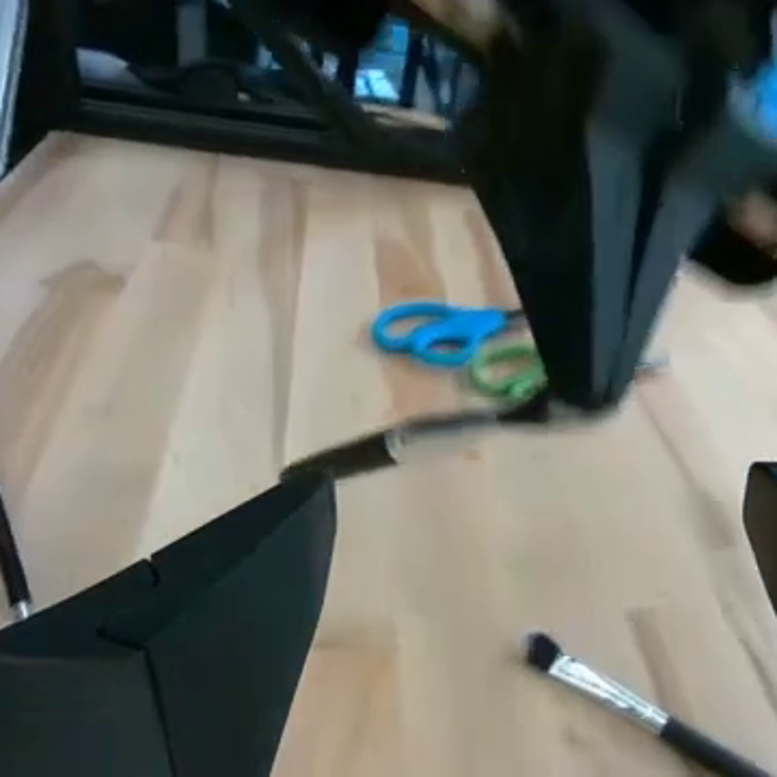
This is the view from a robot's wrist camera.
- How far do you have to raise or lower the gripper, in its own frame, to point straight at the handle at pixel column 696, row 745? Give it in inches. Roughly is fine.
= 5 down
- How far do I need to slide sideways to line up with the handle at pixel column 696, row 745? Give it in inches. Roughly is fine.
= 2 right
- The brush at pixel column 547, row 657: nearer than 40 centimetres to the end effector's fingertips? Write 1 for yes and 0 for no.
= 1
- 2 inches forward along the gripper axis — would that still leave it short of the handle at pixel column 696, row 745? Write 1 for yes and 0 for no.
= 1
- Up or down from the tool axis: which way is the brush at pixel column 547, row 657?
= down
